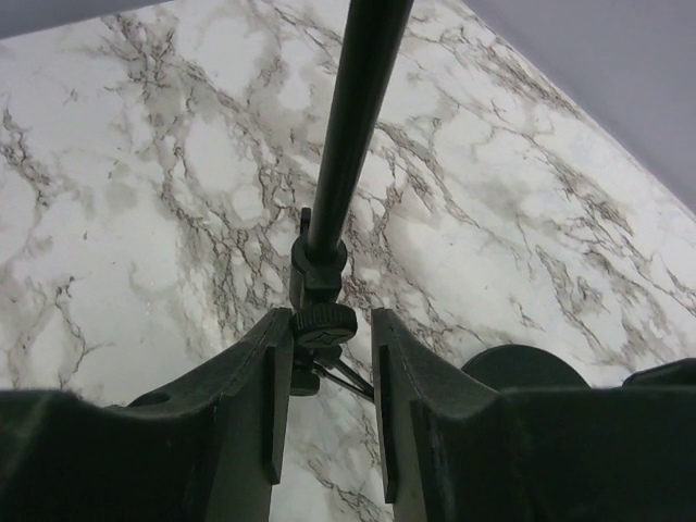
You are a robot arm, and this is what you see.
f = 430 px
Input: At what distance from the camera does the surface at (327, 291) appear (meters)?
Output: Roughly 0.136 meters.
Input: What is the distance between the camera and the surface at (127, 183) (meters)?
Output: Roughly 0.323 meters.
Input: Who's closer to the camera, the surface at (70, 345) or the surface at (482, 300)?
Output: The surface at (70, 345).
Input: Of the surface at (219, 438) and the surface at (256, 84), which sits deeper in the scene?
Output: The surface at (256, 84).
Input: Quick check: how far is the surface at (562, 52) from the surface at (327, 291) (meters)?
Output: Roughly 0.452 meters.
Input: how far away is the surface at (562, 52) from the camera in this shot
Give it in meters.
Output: Roughly 0.447 meters.
